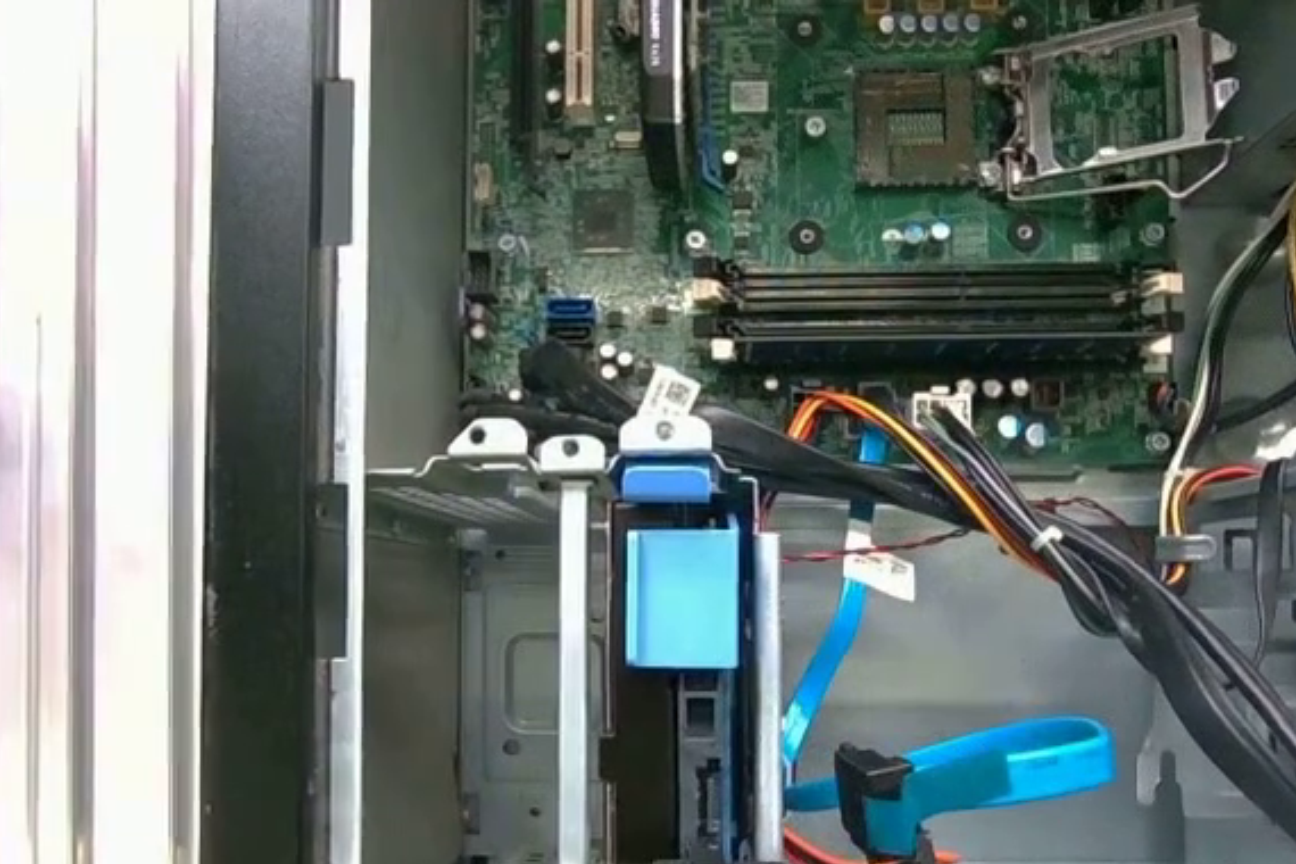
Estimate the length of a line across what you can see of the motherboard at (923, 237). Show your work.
Real span ≈ 24.3 cm
Edge pixels: (469, 237), (1172, 237)
Span in the image = 1172 − 469 = 703 px
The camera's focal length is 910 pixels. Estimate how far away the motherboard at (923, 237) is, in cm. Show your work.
Distance = focal length × real span / span in the image = 910 × 24.3 / 703 = 31.5 cm
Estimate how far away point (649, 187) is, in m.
0.317
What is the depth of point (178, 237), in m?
0.348
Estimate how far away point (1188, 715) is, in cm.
20.7
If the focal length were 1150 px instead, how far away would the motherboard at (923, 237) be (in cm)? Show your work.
Distance = focal length × real span / span in the image = 1150 × 24.3 / 703 = 39.8 cm
